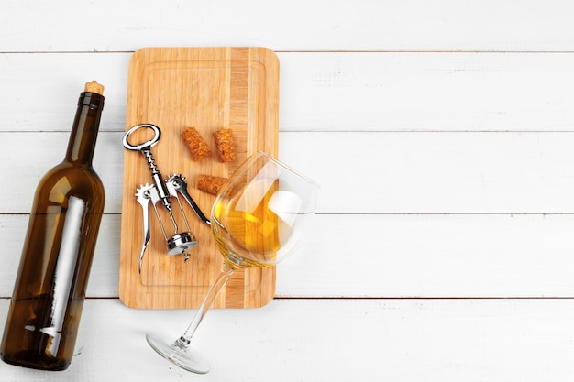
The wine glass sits 0.830m from the camera.
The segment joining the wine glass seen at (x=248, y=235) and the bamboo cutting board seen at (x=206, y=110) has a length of 0.184m.
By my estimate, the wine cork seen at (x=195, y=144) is 0.919m from the camera.
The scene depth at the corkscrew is 0.913m.
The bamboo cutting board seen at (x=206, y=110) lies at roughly 0.941m from the camera.
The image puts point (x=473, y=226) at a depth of 0.955m.
